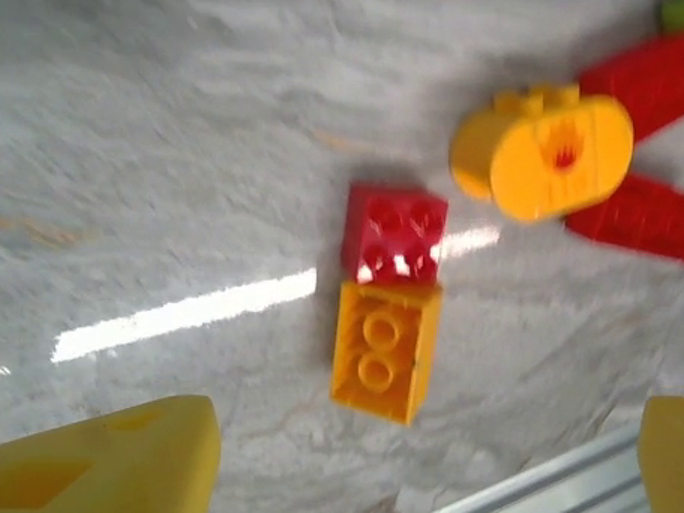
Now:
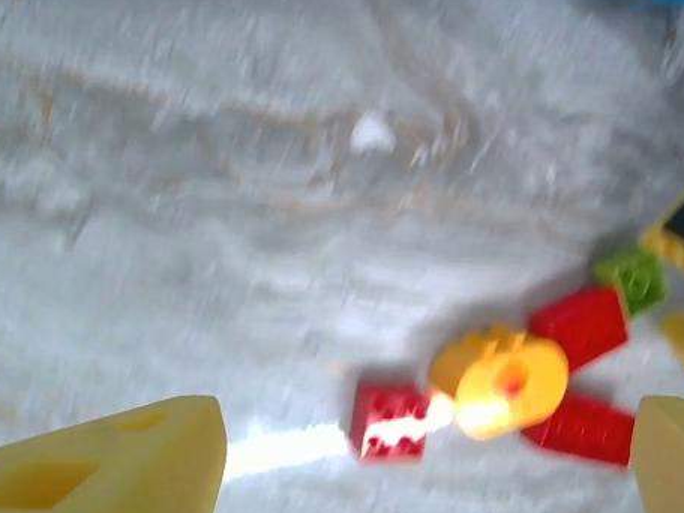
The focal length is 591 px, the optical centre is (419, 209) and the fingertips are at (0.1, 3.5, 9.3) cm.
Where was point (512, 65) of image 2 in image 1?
out of view
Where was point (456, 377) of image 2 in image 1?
[488, 150]
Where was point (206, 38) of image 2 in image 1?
out of view
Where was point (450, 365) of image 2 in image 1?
[479, 137]
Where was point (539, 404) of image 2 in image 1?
[597, 180]
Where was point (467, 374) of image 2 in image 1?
[504, 140]
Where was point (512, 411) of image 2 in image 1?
[562, 189]
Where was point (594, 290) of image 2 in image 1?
[663, 40]
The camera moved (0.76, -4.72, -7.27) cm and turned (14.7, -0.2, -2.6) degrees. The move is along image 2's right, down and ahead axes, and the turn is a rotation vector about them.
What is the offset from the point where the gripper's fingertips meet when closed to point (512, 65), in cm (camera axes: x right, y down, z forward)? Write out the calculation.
Match in image 1: out of view, so can't triangulate
Estimated depth ≈ 30.8 cm
Right of the camera = (x - centre x) · depth / focal length = (512 - 419) · 30.8 / 591 = 4.8 cm
Down from the camera = (y - centre y) · depth / focal length = (65 - 209) · 30.8 / 591 = -7.5 cm
Offset = (right, down, depth) - fingertips = (4.8, -7.5, 30.8) - (0.1, 3.5, 9.3) = (4.7, -11.0, 21.5) cm
Is that point where the fingertips would close? no
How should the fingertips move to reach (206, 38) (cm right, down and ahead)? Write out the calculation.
Match in image 1: out of view, so can't triangulate
Estimated depth ≈ 24.8 cm
Right of the camera = (x - centre x) · depth / focal length = (206 - 419) · 24.8 / 591 = -8.9 cm
Down from the camera = (y - centre y) · depth / focal length = (38 - 209) · 24.8 / 591 = -7.2 cm
Offset = (right, down, depth) - fingertips = (-8.9, -7.2, 24.8) - (0.1, 3.5, 9.3) = (-9.0, -10.7, 15.5) cm
Is that point where the fingertips would close? no
